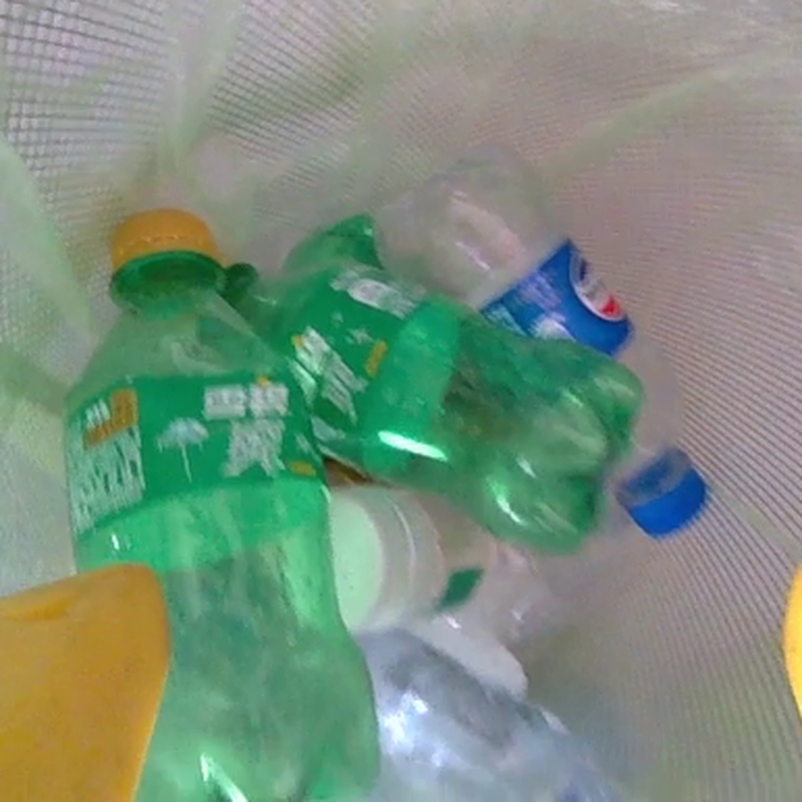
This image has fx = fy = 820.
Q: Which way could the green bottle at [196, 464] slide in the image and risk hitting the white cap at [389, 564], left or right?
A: Right.
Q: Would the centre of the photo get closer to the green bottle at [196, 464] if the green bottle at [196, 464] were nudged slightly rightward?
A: Yes.
